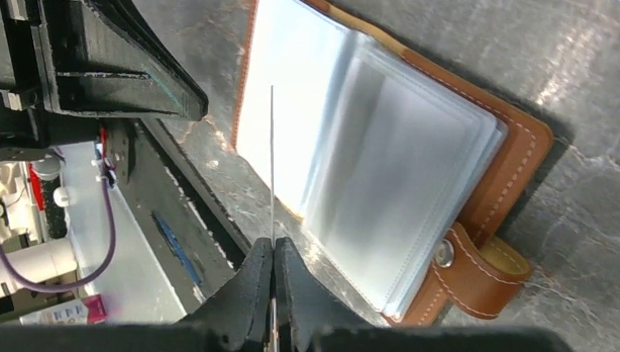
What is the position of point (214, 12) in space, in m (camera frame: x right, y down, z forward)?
(-0.059, -0.099, 0.266)

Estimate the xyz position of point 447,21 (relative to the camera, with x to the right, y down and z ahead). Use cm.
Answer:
(4.5, -5.1, 15.0)

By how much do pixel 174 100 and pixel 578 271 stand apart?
0.206m

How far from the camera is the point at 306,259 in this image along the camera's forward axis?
9.37 inches

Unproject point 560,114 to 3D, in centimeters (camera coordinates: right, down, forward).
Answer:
(7.0, -1.7, 12.8)

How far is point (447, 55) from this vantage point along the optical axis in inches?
5.98

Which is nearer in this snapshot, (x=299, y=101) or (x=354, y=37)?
(x=354, y=37)

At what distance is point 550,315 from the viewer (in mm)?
139

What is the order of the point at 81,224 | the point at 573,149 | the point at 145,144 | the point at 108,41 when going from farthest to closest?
the point at 81,224, the point at 145,144, the point at 108,41, the point at 573,149

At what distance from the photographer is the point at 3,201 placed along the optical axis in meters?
1.276

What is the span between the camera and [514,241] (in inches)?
5.68

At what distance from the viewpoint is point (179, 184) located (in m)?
0.361

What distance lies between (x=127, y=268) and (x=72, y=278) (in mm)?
521

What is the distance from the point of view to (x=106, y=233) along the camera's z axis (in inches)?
24.37

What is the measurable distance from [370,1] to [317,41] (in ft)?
0.087

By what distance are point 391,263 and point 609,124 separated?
0.087 metres

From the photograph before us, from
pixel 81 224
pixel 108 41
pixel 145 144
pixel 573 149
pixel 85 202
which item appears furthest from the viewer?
pixel 81 224

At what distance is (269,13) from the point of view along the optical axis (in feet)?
0.681

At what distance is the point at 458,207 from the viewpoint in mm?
147

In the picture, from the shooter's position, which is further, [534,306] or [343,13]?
[343,13]

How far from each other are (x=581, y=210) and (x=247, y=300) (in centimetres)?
9.9

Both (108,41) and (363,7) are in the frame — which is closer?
(363,7)

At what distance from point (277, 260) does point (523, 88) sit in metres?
0.089
